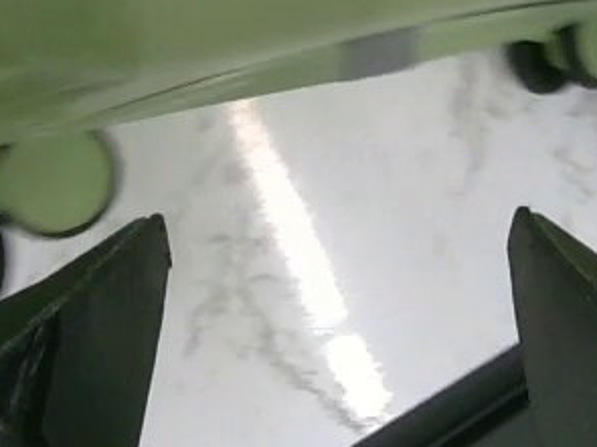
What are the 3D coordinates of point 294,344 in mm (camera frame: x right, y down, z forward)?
(-2, 65, 441)

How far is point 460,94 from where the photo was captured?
45.5 centimetres

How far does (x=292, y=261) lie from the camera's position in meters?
0.43

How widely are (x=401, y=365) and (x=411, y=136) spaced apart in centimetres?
13.1

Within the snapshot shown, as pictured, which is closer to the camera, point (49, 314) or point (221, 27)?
point (49, 314)

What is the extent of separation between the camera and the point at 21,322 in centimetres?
9.6

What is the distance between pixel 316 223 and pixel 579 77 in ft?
0.54

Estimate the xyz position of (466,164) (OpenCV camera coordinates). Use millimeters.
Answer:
(99, -35, 462)

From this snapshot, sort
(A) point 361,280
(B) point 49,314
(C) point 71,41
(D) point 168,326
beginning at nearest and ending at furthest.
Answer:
1. (B) point 49,314
2. (C) point 71,41
3. (D) point 168,326
4. (A) point 361,280

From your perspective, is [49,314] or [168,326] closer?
[49,314]

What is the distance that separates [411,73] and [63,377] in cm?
37.2

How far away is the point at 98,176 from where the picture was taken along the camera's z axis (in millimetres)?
342

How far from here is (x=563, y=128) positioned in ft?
1.58

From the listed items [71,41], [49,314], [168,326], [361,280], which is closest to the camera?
[49,314]

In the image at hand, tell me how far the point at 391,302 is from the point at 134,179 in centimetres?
16.0

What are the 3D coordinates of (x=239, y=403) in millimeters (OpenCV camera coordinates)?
(-30, 94, 435)

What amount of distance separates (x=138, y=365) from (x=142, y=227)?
0.072 feet

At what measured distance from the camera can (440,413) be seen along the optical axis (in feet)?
1.57

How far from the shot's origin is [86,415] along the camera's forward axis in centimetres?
10.6

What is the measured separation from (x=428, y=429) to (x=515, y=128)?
0.18 meters

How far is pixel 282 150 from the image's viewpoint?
42.4cm

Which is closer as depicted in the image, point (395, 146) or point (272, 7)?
point (272, 7)

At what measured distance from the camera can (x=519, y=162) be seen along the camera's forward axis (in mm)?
473
